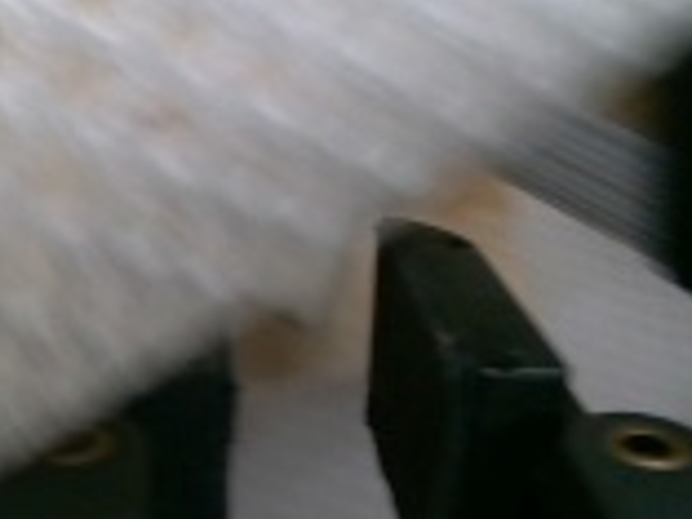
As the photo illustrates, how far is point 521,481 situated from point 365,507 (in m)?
0.068

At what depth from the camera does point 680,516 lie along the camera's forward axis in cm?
6.4

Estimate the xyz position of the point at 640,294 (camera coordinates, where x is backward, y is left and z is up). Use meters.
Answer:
(-0.172, -0.049, -0.006)

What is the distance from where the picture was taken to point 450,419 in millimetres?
75

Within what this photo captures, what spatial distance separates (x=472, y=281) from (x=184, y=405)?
0.099 ft

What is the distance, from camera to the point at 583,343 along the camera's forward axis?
16.4 cm

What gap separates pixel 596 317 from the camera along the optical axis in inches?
6.61

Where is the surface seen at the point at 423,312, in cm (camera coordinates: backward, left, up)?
(-8.5, -0.6, -0.5)

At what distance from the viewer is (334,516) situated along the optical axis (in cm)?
13.8

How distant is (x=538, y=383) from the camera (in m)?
0.076

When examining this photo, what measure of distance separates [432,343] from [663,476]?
0.021 m

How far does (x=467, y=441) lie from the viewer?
7.5cm

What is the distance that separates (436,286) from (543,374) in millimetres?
16

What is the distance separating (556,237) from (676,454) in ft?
0.340

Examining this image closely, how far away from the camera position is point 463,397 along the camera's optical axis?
0.247 feet

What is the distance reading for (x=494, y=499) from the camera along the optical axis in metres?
0.074

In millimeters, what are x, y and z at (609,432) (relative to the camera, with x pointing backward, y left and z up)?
(-74, -19, -13)
